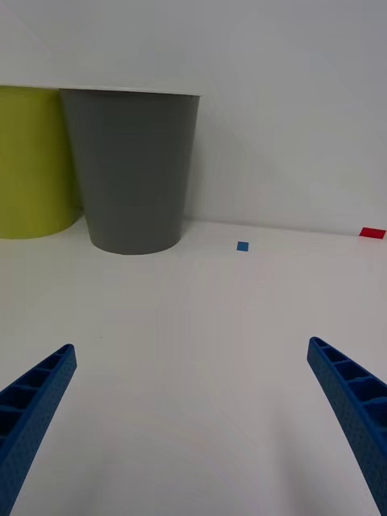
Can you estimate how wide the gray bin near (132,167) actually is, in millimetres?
Roughly 165 mm.
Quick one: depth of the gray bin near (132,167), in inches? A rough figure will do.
The camera is 17 in from the gray bin near (132,167).
